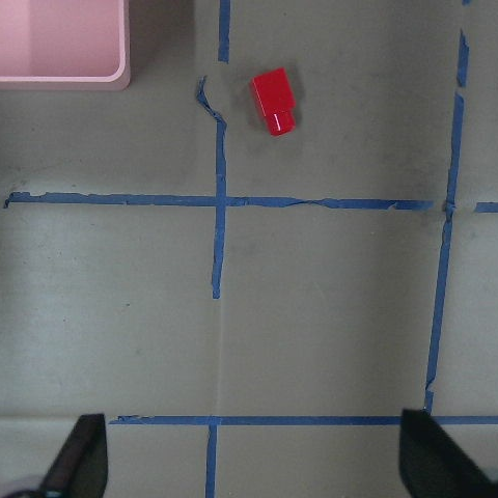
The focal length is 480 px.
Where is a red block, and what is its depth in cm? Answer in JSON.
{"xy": [274, 101], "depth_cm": 44.8}
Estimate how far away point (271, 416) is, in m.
0.534
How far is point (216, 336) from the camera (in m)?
0.517
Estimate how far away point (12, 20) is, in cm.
45.4
